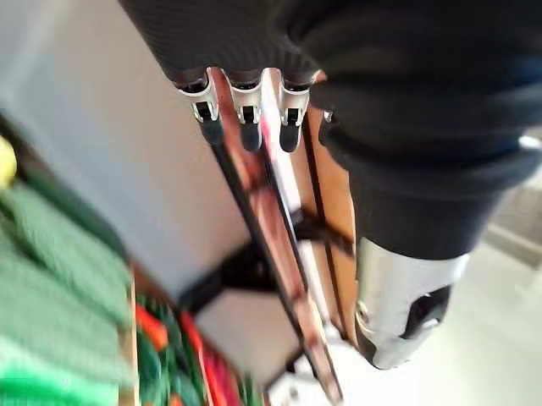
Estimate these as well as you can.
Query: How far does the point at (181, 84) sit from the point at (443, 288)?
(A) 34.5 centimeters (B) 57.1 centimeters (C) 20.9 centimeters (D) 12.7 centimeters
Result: D
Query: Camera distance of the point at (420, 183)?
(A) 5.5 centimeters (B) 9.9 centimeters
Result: A
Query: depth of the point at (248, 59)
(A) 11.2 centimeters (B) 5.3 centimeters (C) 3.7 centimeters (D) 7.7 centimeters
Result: D
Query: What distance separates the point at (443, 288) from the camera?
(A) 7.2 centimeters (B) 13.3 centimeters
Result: A
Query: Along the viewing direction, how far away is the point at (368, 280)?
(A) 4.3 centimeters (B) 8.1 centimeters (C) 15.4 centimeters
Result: B
